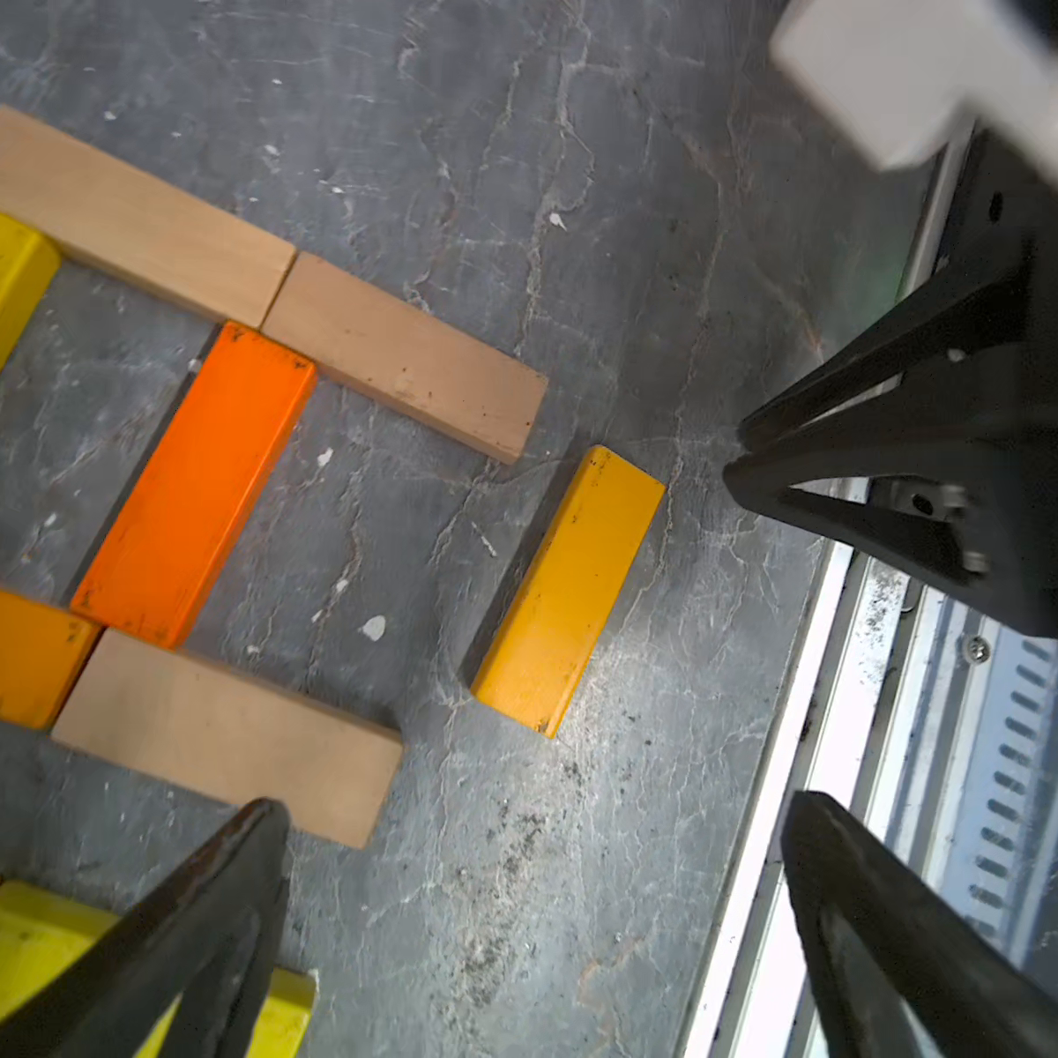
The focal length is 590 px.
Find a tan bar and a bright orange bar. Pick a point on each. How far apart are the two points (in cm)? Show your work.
Tan bar: pixel (227, 733), depth ~ 16.7 cm
Bright orange bar: pixel (194, 485), depth ~ 17.3 cm
Gap in the image plane ~ 6.7 cm
Depth gap = 17.3 - 16.7 = 0.6 cm
Straight-line distance = sqrt(gap in the image plane**2 + depth gap**2) = sqrt(6.7**2 + 0.6**2) = 6.7 cm
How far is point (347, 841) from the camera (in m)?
0.172
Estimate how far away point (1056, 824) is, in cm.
24.7
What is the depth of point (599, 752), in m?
0.209
